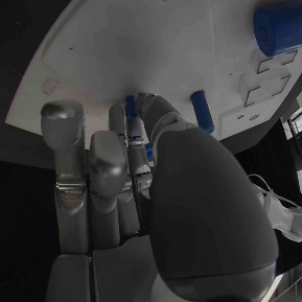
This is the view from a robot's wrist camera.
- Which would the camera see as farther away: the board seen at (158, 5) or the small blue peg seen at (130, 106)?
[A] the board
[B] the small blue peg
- B
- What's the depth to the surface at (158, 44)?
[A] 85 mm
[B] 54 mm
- A
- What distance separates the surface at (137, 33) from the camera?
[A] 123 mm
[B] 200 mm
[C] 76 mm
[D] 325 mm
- C
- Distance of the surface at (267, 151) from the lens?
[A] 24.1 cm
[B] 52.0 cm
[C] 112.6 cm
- C
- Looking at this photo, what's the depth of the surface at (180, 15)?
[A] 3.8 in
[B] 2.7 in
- B
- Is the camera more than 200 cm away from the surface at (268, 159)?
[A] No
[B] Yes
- A
